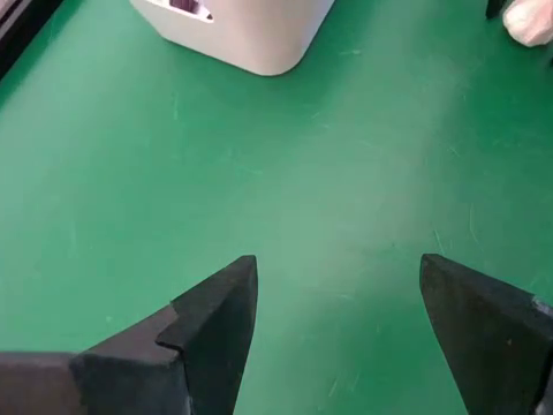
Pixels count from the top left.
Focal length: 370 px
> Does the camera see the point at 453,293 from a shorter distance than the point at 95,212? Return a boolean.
true
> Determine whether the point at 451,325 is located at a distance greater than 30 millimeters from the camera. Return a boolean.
true
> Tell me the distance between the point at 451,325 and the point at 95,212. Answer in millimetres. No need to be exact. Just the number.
247
